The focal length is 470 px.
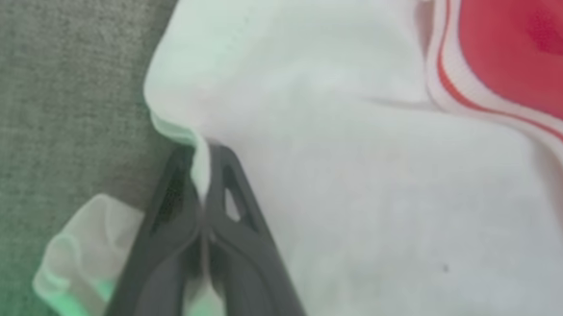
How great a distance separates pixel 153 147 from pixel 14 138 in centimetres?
2.8

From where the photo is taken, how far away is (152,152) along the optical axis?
0.101 meters

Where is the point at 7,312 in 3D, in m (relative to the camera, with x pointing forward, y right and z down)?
(0.089, -0.053, 0.030)

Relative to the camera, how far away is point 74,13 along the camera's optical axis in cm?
9.0

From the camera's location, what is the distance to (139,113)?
9.8 centimetres

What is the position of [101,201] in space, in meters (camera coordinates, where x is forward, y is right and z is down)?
(0.096, -0.037, 0.009)

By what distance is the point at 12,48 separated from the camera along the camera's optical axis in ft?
0.278

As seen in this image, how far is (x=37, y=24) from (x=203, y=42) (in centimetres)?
3.4

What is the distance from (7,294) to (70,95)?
4.0cm

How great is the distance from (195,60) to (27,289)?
0.184 feet

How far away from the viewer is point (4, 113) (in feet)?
0.279

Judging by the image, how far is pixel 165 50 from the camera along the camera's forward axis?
0.319 ft

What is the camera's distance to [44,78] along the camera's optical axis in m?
0.088

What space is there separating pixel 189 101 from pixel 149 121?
0.035 feet

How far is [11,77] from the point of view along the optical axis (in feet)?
0.279

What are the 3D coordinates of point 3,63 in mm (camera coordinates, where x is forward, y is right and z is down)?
(84, -54, -18)

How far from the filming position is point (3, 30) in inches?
3.29
